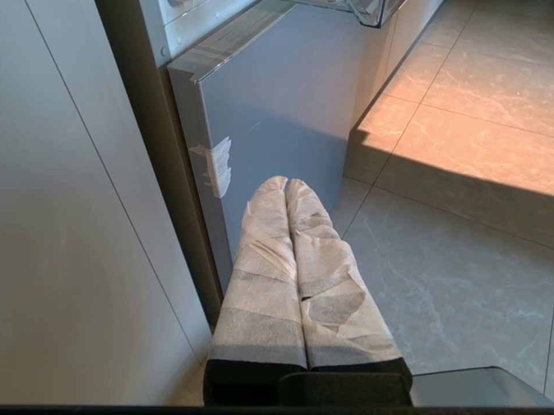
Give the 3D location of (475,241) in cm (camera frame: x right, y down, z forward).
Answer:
(63.0, 11.0, 126.7)

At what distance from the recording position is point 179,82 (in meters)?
0.449

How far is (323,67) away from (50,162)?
0.536 m

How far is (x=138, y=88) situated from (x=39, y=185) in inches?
6.85

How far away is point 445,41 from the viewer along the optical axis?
209.5 cm

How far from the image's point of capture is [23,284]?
16.07 inches

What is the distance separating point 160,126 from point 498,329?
3.450ft

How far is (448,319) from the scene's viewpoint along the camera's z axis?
1095mm

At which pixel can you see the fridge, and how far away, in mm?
(280, 109), 639 mm

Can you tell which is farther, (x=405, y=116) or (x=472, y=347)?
(x=405, y=116)

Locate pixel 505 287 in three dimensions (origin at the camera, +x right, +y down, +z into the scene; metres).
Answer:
(0.664, 0.236, 1.162)

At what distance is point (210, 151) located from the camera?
50.0 cm

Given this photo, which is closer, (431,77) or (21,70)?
(21,70)

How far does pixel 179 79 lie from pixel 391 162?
1.185 metres

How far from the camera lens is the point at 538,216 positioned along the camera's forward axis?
1335 mm

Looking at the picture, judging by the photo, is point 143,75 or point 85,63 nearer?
point 85,63

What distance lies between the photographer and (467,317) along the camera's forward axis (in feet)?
3.613

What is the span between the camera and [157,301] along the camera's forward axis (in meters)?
0.678
